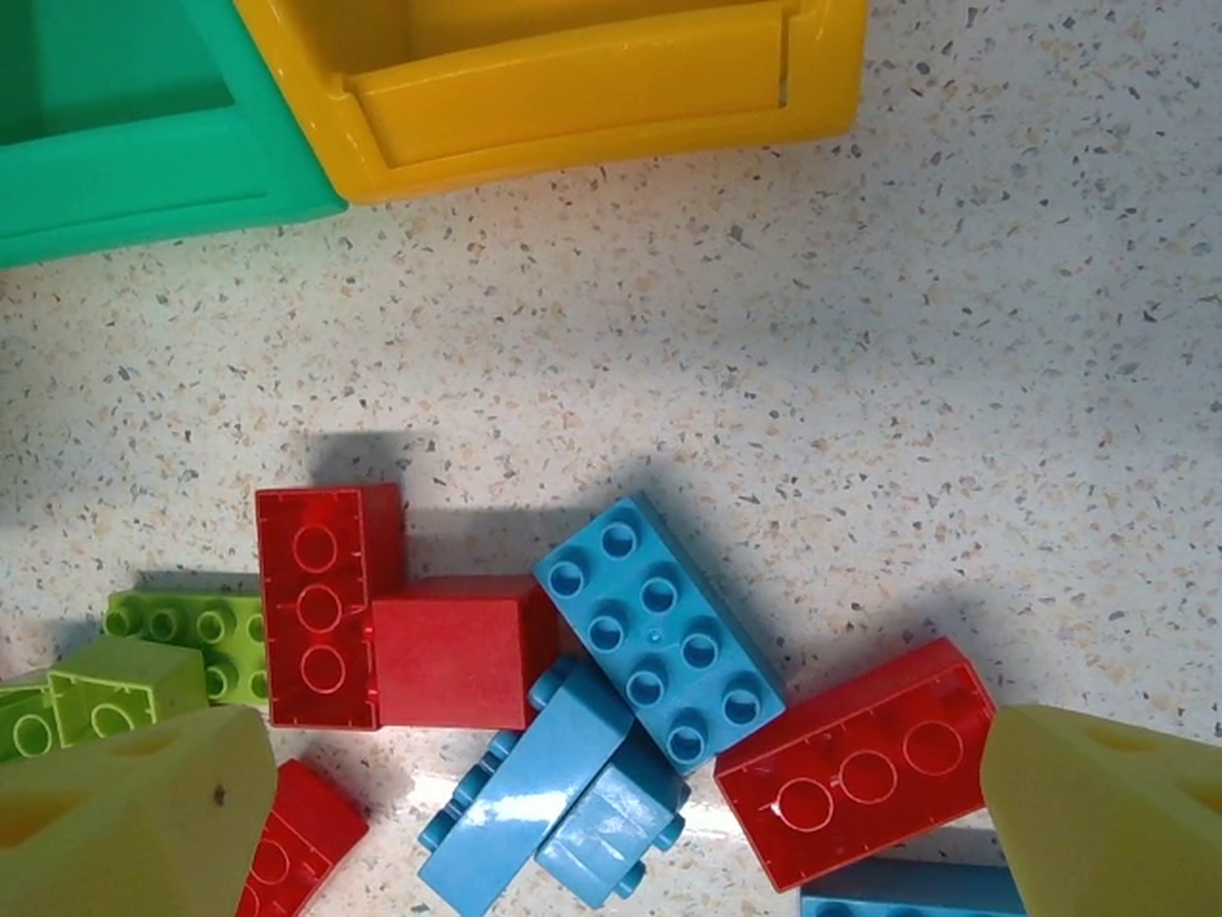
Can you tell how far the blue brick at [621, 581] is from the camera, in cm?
18.2cm
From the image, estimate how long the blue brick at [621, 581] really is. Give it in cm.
6.2cm
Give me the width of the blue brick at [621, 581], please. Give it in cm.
3.3cm
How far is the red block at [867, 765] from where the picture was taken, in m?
0.170m
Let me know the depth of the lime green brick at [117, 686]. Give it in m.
0.192m
